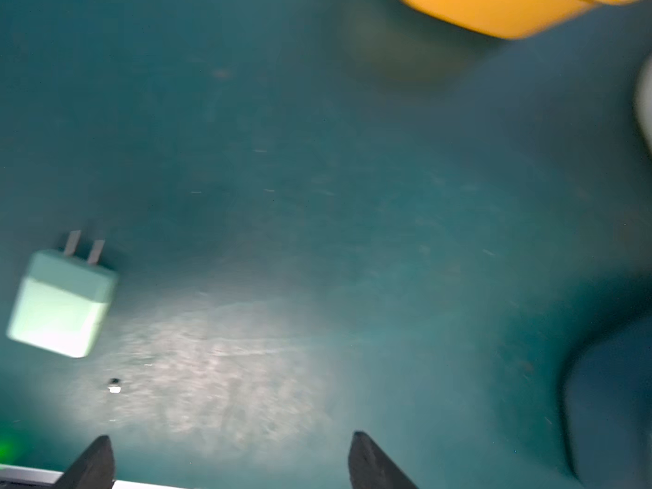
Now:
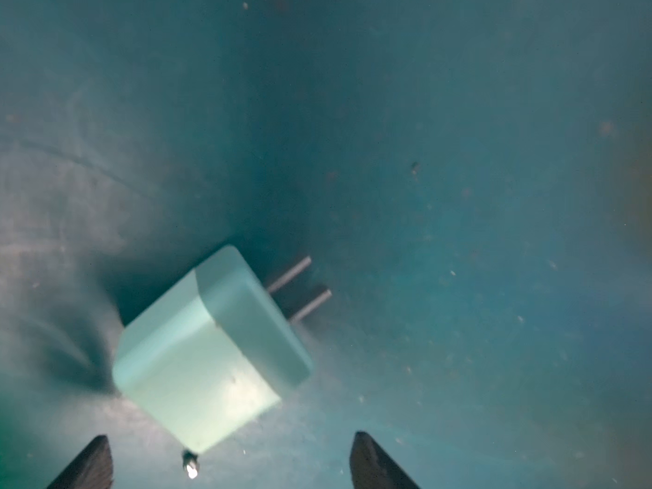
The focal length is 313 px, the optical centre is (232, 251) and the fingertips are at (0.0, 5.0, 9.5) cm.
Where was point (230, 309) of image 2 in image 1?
[41, 272]
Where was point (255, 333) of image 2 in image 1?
[59, 275]
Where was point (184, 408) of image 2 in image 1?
[52, 331]
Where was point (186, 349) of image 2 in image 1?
[32, 300]
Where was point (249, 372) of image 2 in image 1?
[71, 296]
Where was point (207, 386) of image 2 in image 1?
[55, 313]
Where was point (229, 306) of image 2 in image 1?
[40, 271]
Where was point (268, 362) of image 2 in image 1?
[81, 287]
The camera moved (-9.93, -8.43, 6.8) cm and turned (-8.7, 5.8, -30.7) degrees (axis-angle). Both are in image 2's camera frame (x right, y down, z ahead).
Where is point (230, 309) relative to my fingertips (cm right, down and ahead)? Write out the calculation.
In image 1: (41, 272)
Lens distortion: small
With the camera's turn undone = (41, 272) rotated by (8.7, -5.8, 30.7) degrees = (21, 107)
Disparity in x = 21 - 230 = -209 px
Pixels from centre = 21 - 232 = -211 px
Depth = (focal length * move right - pixels from centre * move ahead) / disparity = (313 * (-9.93) - (-211) * 6.8) / (-209) = (-3108.09 - (-1434.8)) / (-209) = -1673.29 / (-209) = 8.0 cm
Right of the camera = (x - centre x) * depth / focal length = (230 - 232) * 8.0 / 313 = -0.1 cm
Down from the camera = (y - centre y) * depth / focal length = (309 - 251) * 8.0 / 313 = 1.5 cm
Offset = (right, down, depth) - fingertips = (-0.1, 1.5, 8.0) - (0.0, 5.0, 9.5) = (-0.1, -3.5, -1.5) cm
Between the fingers? no
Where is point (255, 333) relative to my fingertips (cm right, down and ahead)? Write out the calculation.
In image 1: (59, 275)
Lens distortion: small
With the camera's turn undone = (59, 275) rotated by (8.7, -5.8, 30.7) degrees = (38, 121)
Disparity in x = 38 - 255 = -217 px
Pixels from centre = 38 - 232 = -194 px
Depth = (focal length * move right - pixels from centre * move ahead) / disparity = (313 * (-9.93) - (-194) * 6.8) / (-217) = (-3108.09 - (-1319.2)) / (-217) = -1788.89 / (-217) = 8.2 cm
Right of the camera: about 0.6 cm
Down from the camera: about 2.0 cm
Offset = (right, down, depth) - fingertips = (0.6, 2.0, 8.2) - (0.0, 5.0, 9.5) = (0.6, -3.0, -1.3) cm
Between the fingers? no
